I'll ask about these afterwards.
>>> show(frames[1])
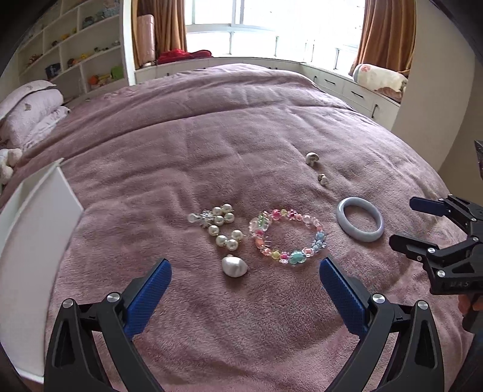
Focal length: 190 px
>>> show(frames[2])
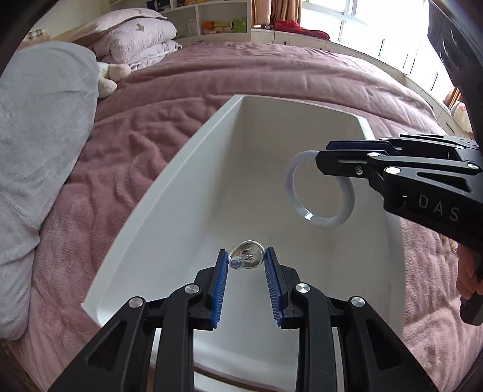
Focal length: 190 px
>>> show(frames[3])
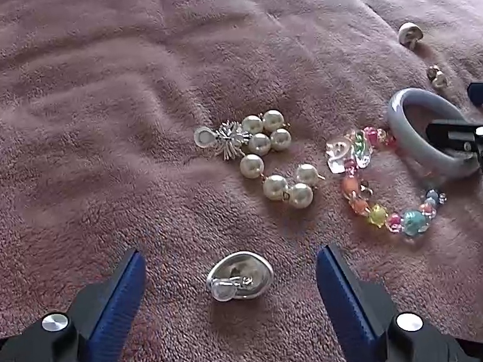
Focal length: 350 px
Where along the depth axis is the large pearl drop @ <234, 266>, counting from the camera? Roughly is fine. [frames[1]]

16 cm.

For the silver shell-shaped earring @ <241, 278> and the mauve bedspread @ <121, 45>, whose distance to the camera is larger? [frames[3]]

The mauve bedspread.

